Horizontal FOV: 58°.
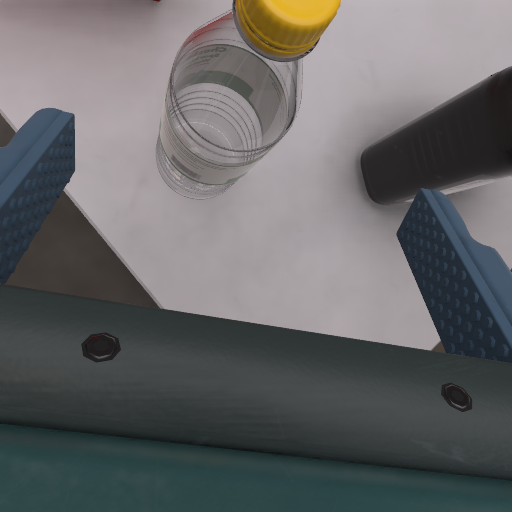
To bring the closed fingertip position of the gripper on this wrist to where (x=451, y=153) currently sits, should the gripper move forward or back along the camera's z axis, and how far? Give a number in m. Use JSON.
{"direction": "forward", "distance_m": 0.126}

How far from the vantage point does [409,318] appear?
0.389 m

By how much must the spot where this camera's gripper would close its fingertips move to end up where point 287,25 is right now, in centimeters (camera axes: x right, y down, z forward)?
(1.1, -4.5, -1.1)

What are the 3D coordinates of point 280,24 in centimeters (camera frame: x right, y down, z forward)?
(0.7, -7.0, 13.9)

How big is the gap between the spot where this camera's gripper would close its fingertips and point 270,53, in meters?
0.044

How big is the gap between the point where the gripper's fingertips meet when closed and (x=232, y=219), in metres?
0.203

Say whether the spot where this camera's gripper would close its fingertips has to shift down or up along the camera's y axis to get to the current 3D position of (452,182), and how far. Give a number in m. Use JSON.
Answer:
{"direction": "up", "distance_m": 0.022}

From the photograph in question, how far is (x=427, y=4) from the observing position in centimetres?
41.1

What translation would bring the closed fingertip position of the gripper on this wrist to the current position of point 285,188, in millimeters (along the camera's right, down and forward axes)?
(25, -29, 215)

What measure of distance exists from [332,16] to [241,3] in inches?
1.16

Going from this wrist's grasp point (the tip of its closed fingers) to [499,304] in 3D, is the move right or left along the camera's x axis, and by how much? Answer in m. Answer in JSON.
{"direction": "right", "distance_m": 0.060}

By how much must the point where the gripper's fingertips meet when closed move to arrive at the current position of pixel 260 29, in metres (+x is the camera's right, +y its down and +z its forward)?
(0.003, -0.047, -0.005)

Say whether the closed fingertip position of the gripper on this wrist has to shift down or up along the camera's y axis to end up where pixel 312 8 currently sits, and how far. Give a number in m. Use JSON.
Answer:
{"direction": "up", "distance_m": 0.051}

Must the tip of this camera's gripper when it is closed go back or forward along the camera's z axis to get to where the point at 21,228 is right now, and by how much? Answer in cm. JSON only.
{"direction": "back", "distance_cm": 4.1}

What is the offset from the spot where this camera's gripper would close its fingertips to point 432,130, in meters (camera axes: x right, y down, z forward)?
(0.113, -0.054, 0.138)

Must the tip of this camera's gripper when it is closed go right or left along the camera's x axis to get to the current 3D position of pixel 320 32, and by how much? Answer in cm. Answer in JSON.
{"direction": "right", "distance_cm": 2.2}

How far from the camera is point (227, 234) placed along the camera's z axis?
1.153ft

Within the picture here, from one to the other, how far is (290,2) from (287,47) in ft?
0.046

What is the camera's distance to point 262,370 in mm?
62
